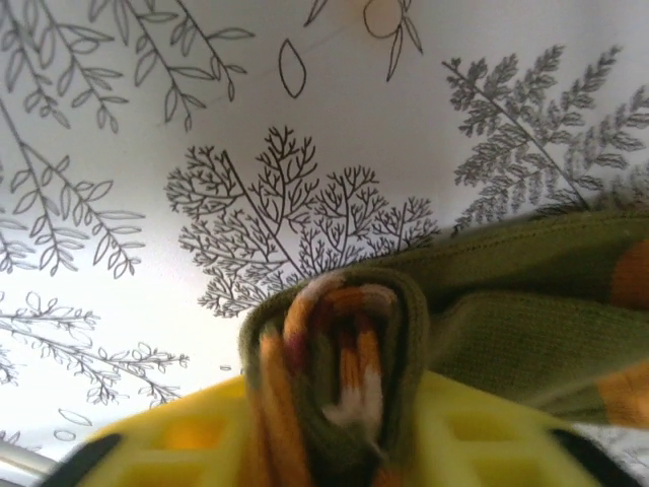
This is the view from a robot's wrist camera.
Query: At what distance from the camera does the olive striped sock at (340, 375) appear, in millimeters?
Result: 75 millimeters
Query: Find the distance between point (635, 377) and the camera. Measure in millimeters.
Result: 120 millimeters
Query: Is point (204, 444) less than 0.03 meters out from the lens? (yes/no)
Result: no
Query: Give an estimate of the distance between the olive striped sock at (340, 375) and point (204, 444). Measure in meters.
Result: 0.028 meters
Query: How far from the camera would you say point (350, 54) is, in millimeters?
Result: 68 millimeters
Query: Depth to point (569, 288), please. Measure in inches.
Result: 4.0 inches
